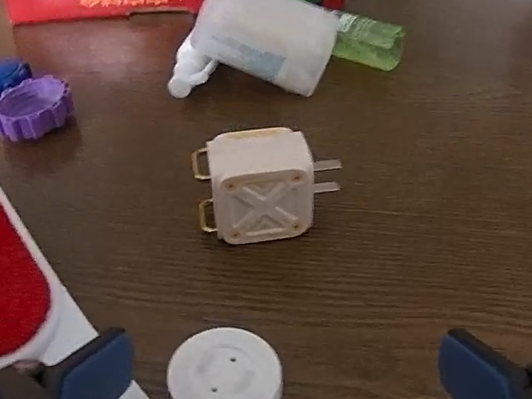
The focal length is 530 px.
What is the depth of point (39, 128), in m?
0.294
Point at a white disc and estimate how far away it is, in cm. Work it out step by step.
Pixel: (226, 379)
Opposite edges: (167, 381), (282, 381)
Size in pixels = 282 - 167 = 115 px
Actual size: about 4.1 cm
Distance from the camera = focal length * actual size / size in pixels = 530 * 4.1 / 115 = 18.9 cm
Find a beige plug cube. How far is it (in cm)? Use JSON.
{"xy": [261, 173], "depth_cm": 21.7}
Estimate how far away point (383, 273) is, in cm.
22.9
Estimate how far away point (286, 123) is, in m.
0.315
